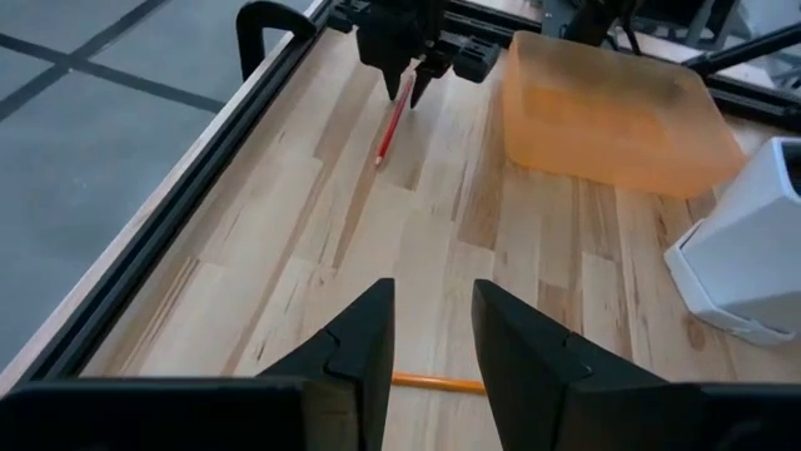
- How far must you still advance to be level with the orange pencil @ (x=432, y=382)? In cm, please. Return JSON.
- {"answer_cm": 15.3}
